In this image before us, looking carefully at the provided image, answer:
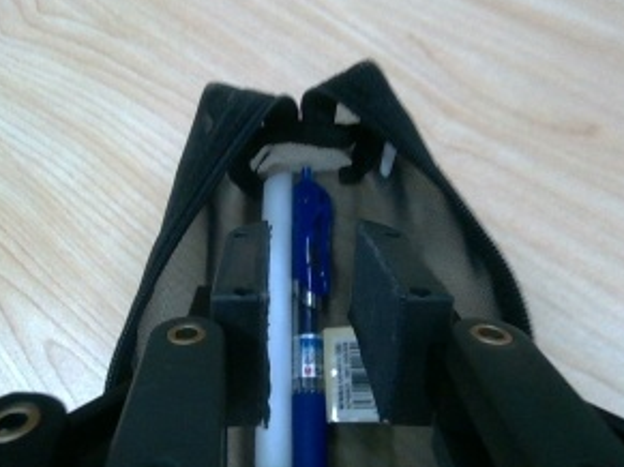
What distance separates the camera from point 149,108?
0.231 m

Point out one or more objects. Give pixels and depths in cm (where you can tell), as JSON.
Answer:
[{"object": "white pen", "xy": [277, 307]}, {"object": "open black pencil case", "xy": [181, 200]}, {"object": "blue pen", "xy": [309, 307], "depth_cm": 17.7}]

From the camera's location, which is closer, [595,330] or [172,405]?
[172,405]

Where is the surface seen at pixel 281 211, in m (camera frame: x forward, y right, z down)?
(0.194, -0.013, -0.009)

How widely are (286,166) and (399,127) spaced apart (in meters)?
0.066

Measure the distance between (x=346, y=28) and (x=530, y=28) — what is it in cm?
9.2

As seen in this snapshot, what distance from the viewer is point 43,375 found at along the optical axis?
17.3 centimetres

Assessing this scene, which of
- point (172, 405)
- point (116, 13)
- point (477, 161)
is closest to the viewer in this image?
point (172, 405)

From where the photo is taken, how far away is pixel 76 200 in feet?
0.681

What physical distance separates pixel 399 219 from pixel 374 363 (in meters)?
0.118

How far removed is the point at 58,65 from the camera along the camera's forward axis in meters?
0.245

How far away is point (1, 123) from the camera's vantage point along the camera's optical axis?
0.228 m

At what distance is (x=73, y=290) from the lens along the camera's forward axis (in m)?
0.188

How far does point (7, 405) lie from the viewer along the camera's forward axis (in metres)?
0.057

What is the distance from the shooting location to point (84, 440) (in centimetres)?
6.1

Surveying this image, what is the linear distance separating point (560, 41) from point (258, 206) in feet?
0.566

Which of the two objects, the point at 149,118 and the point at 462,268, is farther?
the point at 149,118

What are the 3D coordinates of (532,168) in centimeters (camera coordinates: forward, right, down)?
(21.2, 9.5, -2.8)
